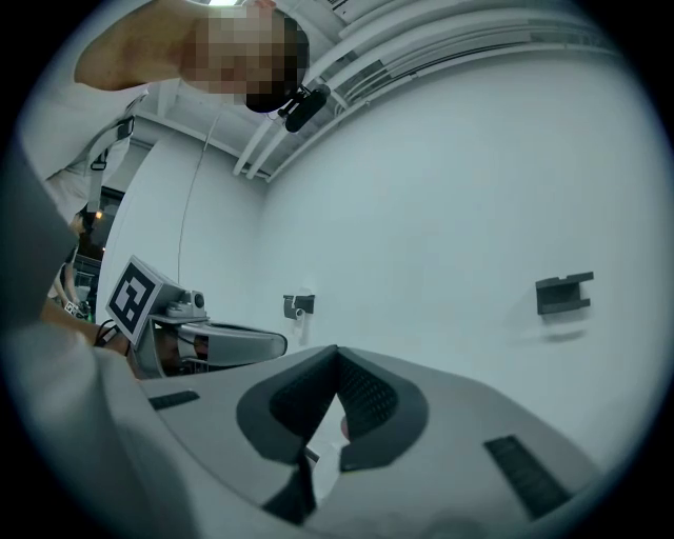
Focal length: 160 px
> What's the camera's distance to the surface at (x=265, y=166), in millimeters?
Roughly 1761 millimeters
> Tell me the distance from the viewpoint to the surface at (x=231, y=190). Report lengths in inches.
Roughly 61.2 inches
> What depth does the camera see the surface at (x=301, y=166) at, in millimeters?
Roughly 1352 millimeters
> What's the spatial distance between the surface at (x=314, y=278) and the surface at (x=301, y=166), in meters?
Roughly 1.139 meters
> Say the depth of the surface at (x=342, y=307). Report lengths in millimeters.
Roughly 727 millimeters
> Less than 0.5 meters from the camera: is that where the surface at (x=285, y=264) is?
No
